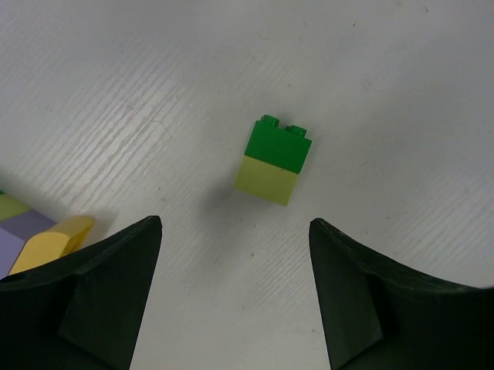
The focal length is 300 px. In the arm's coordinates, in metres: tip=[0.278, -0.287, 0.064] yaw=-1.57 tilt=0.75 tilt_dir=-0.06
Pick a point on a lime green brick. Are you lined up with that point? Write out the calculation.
Lime green brick: pixel (261, 179)
Going straight down, the gripper lands at: (231, 206)
Gap right in the image ≈ 0.016 m
Gap up in the image ≈ 0.020 m
Image right, in the arm's axes = (cos(yaw), sin(yaw)) = (cos(-1.57), sin(-1.57)) = (0.001, -1.000)
Image up, in the arm's axes = (-sin(yaw), cos(yaw)) = (1.000, 0.001)
Move = gap right × image right + gap up × image up = 0.016 × (0.001, -1.000) + 0.020 × (1.000, 0.001) = (0.020, -0.016) m
Goal = tip + move = (0.278, -0.287) + (0.020, -0.016) = (0.298, -0.303) m
Length of the move = √(0.020² + (-0.016)²) = 0.026 m
Lined up (within 0.02 m)? 0.026 ≥ 0.02, so no
